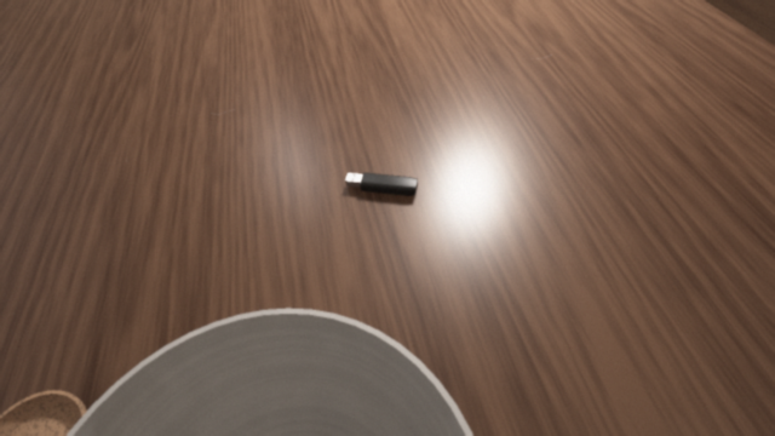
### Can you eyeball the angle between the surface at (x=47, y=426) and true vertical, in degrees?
90

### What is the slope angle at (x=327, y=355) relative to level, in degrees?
68

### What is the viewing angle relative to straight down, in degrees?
39

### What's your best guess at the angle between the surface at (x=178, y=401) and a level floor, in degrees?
67

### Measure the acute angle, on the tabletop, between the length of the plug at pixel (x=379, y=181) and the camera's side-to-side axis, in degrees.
11

